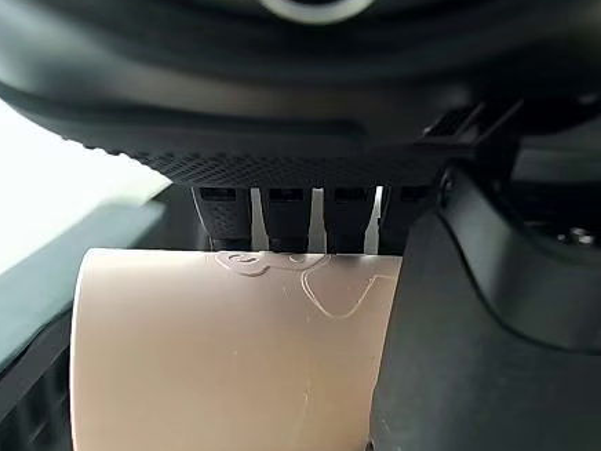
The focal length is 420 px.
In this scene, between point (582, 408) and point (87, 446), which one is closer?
point (582, 408)

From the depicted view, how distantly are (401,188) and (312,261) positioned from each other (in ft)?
0.140

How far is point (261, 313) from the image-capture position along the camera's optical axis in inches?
4.19

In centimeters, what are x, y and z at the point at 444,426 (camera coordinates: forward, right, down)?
(6.9, 2.5, 3.5)

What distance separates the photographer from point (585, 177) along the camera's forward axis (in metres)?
0.060

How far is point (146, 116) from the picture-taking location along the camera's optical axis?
0.209 feet

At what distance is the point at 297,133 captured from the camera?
0.214ft

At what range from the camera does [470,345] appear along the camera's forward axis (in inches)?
2.47

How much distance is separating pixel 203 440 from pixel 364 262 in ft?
0.197

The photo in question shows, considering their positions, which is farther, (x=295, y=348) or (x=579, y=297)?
(x=295, y=348)

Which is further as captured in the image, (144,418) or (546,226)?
(144,418)

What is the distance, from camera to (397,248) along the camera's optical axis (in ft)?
0.339

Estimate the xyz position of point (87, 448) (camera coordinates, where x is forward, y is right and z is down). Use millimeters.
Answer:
(97, -50, 53)

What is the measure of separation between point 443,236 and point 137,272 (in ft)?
0.240

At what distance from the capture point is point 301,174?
0.263 feet

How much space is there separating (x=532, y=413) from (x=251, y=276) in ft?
0.245

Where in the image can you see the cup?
(221,392)

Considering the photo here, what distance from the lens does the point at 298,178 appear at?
0.082 meters
